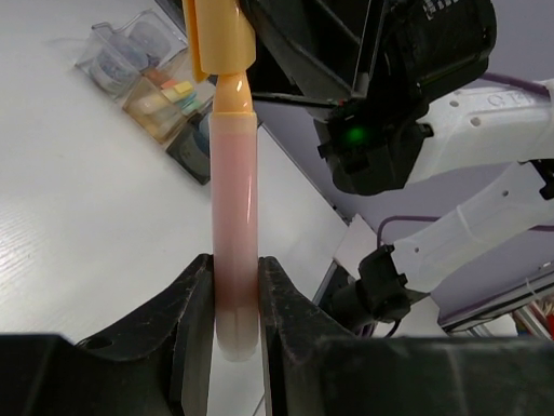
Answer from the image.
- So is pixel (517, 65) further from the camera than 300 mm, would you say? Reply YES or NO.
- YES
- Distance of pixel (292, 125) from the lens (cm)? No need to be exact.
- 86 cm.
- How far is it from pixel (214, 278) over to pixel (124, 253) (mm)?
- Around 356 mm, point to point.
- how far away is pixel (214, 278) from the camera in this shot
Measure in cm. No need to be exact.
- Pixel (214, 278) sits about 12 cm away.
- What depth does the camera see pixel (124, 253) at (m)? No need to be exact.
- Around 0.44 m.
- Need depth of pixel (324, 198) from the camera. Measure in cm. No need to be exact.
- 86 cm, roughly.
